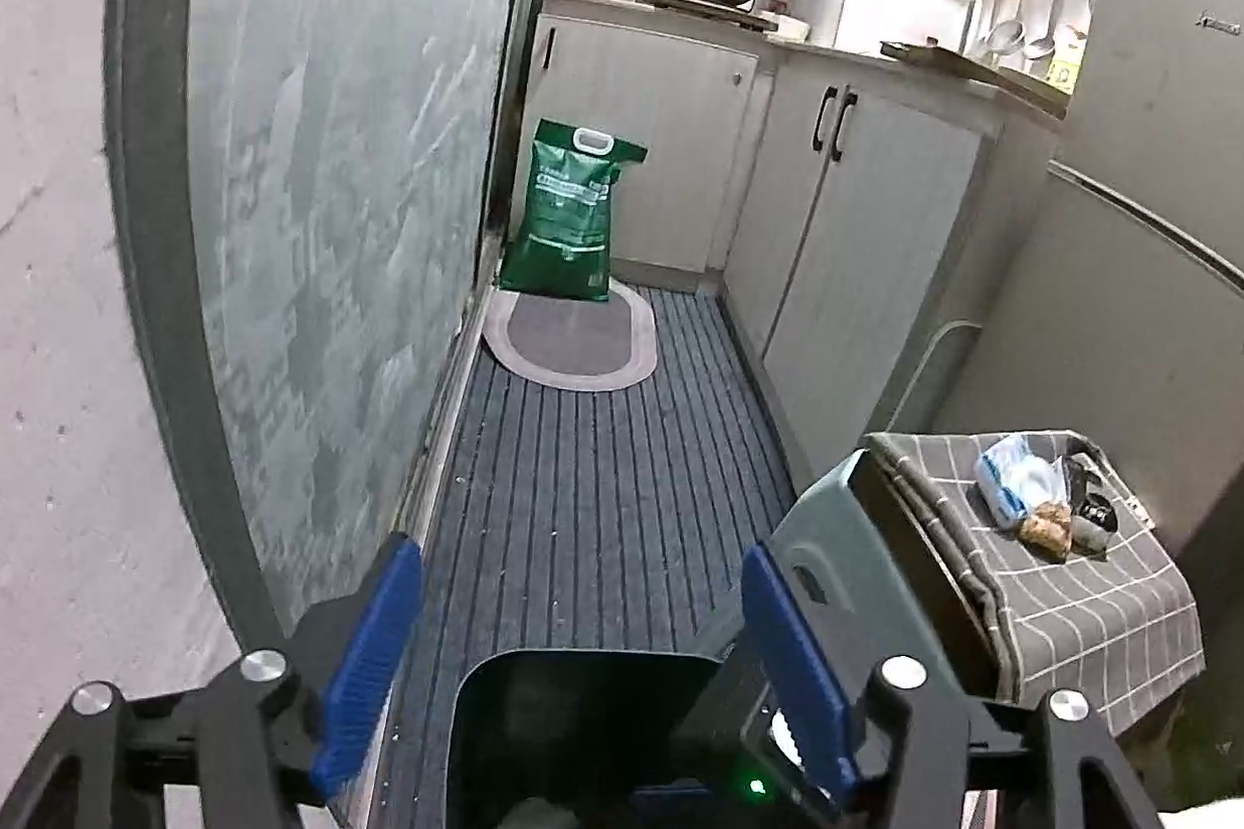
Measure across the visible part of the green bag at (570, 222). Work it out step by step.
True size ≈ 41.6 cm
Endpoints: (553, 296), (593, 131)
Size in the image = √((593 − 553)² + (296 − 131)²) = 170 px
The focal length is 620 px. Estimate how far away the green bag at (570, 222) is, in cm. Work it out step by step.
Distance from the camera = focal length × true size ÷ size in the image = 620 × 41.6 ÷ 170 = 151.7 cm
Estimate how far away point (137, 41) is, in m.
0.112
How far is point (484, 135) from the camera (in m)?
0.894
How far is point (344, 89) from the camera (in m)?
0.295
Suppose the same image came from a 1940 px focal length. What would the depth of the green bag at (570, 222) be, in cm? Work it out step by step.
Distance from the camera = focal length × true size ÷ size in the image = 1940 × 41.6 ÷ 170 = 474.7 cm
